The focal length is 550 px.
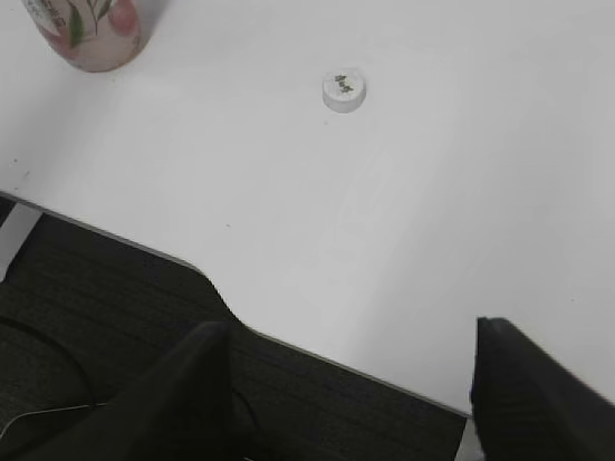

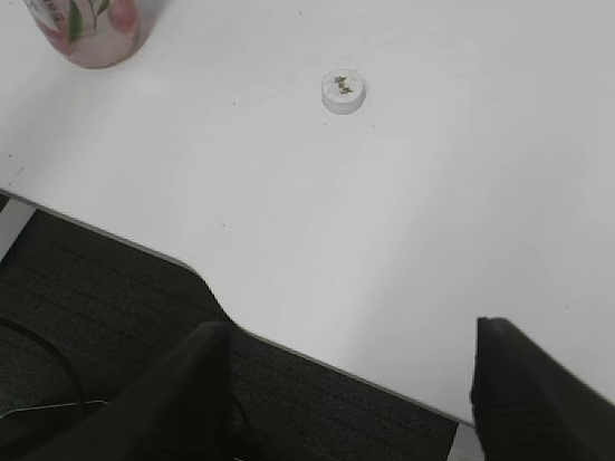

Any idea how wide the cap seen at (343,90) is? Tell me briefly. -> 30 mm wide.
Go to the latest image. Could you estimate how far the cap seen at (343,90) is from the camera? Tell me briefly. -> That's 371 mm.
